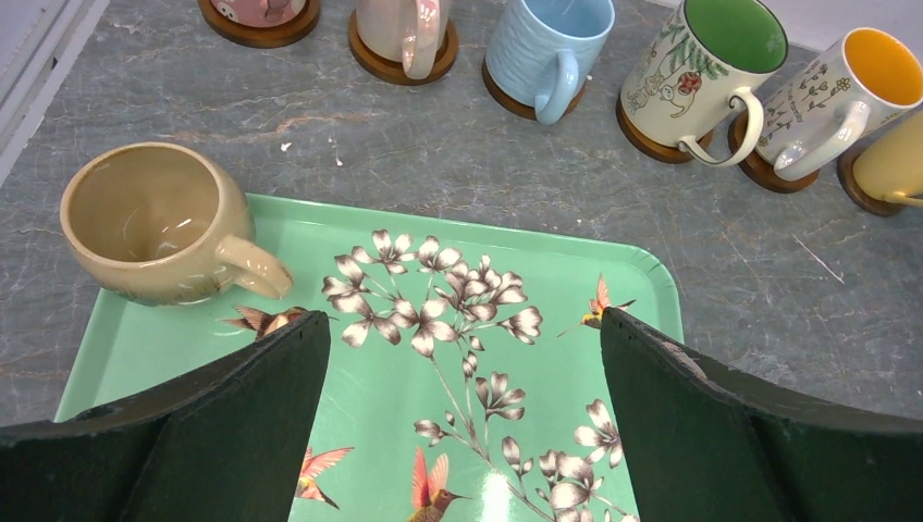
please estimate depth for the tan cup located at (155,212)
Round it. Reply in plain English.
Seen from the camera, the tan cup located at (155,212) lies at a depth of 0.33 m.
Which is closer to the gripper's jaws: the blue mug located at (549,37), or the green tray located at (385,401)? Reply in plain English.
Out of the blue mug located at (549,37) and the green tray located at (385,401), the TCP is closer to the green tray.
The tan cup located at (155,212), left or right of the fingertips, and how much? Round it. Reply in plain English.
The left/right displacement of the tan cup located at (155,212) relative to the tool tip is 0.22 m to the left.
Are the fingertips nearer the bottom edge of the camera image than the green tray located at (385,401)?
No.
